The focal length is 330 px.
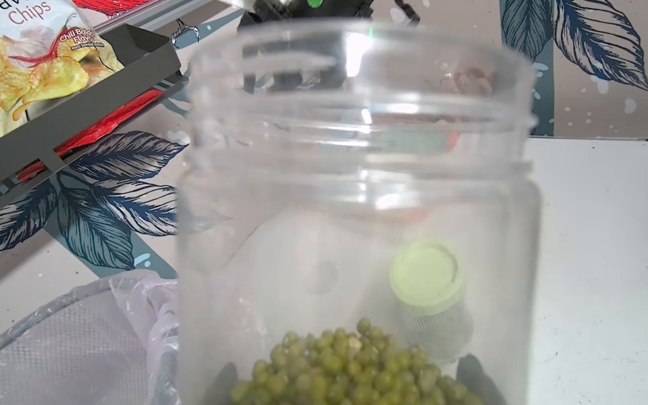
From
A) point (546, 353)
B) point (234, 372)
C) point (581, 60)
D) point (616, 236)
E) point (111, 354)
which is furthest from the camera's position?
point (581, 60)

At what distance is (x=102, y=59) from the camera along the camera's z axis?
16.67 inches

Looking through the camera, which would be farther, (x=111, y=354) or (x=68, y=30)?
(x=68, y=30)

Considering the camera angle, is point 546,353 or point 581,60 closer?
point 546,353

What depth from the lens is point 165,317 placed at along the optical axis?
0.21m

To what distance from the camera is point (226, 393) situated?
91 mm

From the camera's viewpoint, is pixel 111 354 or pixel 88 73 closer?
pixel 111 354

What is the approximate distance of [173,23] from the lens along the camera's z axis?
0.59 metres

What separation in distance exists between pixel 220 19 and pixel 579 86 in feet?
2.28

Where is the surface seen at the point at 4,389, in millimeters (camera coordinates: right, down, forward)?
(-250, 137, 277)

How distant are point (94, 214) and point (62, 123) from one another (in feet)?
0.75

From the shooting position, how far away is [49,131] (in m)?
0.37

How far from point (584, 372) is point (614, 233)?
19.0 centimetres

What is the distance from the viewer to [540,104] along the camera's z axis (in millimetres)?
627

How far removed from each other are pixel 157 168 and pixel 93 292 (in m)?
0.39

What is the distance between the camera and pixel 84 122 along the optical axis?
397 mm

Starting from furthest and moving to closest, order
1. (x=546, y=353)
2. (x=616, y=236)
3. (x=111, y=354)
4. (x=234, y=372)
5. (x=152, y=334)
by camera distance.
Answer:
(x=616, y=236) > (x=546, y=353) > (x=111, y=354) > (x=152, y=334) > (x=234, y=372)

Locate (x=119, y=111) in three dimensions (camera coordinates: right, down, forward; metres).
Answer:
(-0.256, -0.109, 0.427)

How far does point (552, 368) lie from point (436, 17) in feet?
1.94

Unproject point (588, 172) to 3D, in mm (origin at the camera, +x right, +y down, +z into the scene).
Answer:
(418, -45, 498)

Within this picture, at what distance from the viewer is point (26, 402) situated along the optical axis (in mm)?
286

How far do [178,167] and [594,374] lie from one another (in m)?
0.68

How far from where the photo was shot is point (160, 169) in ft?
2.07
